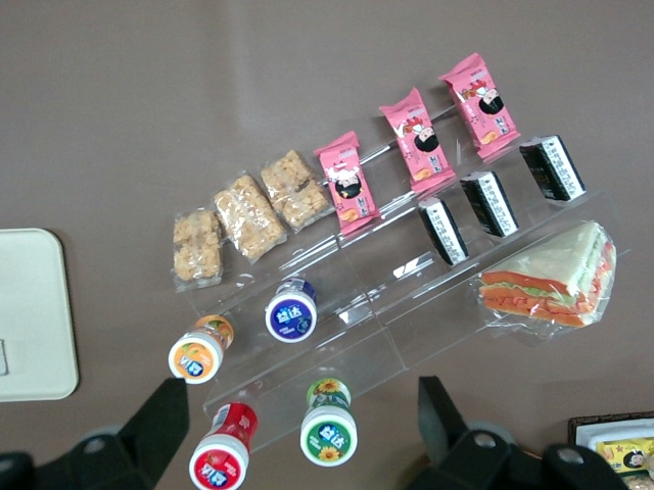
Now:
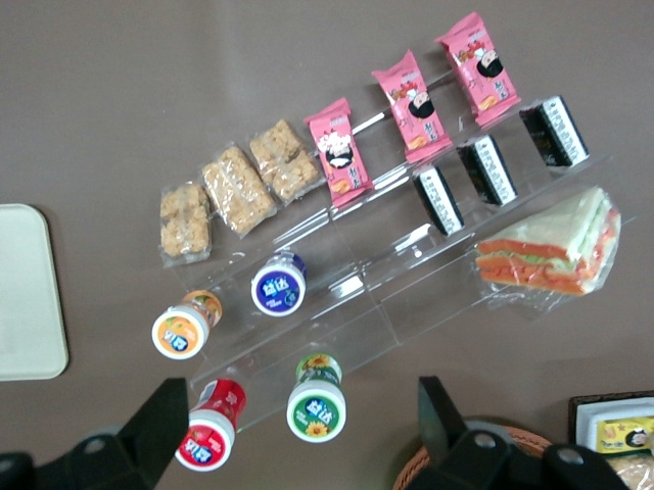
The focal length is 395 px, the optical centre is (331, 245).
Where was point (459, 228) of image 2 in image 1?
[463, 258]
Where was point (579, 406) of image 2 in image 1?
[578, 427]
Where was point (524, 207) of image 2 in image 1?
[525, 238]
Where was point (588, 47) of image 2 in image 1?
[582, 85]
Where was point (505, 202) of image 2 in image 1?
[507, 234]
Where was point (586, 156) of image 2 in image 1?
[582, 192]
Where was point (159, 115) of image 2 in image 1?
[174, 144]
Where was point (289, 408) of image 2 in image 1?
[303, 434]
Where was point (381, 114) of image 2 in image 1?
[387, 146]
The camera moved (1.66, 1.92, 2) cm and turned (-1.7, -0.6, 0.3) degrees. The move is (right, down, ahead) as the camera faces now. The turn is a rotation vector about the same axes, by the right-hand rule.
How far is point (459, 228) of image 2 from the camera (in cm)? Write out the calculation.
In image 1: (463, 258)
Lens distortion: small
Without the rotation = (463, 258) rotated by (1.7, 0.6, -0.3) degrees = (468, 246)
Shift in y = 246 - 228 = 18 px
Pixels from centre = 246 - 245 = 1 px
Depth = (focal length * move down - pixels from centre * move ahead) / shift = (395 * 1.92 - 1 * 2) / 18 = (758.4 - 2) / 18 = 756.4 / 18 = 42.0 cm
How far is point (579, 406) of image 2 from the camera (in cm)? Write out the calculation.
In image 1: (578, 427)
Lens distortion: small
Without the rotation = (578, 427) rotated by (1.7, 0.6, -0.3) degrees = (581, 413)
Shift in y = 413 - 406 = 7 px, too small to triangulate
Estimated depth ≈ 59.0 cm
